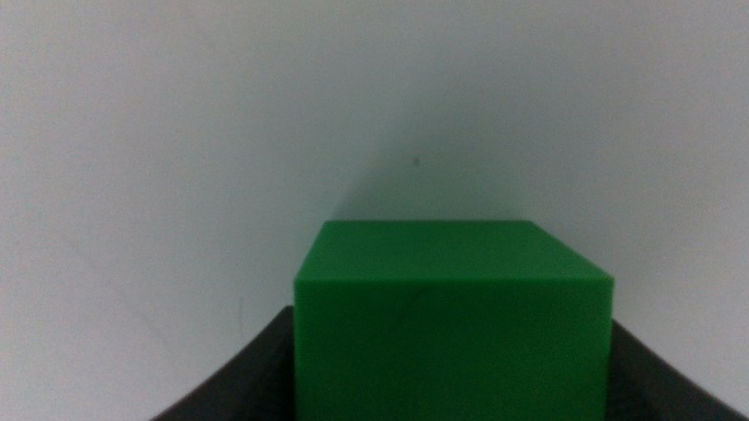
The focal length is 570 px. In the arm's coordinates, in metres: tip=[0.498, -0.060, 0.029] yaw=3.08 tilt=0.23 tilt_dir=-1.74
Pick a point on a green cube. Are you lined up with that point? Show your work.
Green cube: at (453, 324)
Going straight down, the gripper lands at: (439, 355)
Gap right in the image ≈ 0.001 m
Gap up in the image ≈ 0.014 m
Image right, in the arm's axes = (cos(yaw), sin(yaw)) = (cos(3.08), sin(3.08)) = (-0.998, 0.062)
Image up, in the arm's axes = (-sin(yaw), cos(yaw)) = (-0.062, -0.998)
Move = gap right × image right + gap up × image up = 0.001 × (-0.998, 0.062) + 0.014 × (-0.062, -0.998) = (-0.002, -0.014) m
New position = tip + move = (0.498, -0.060) + (-0.002, -0.014) = (0.496, -0.074) m
Length of the move = √((-0.002)² + (-0.014)²) = 0.014 m
Lined up (within 0.02 m)? 0.014 < 0.02, so yes
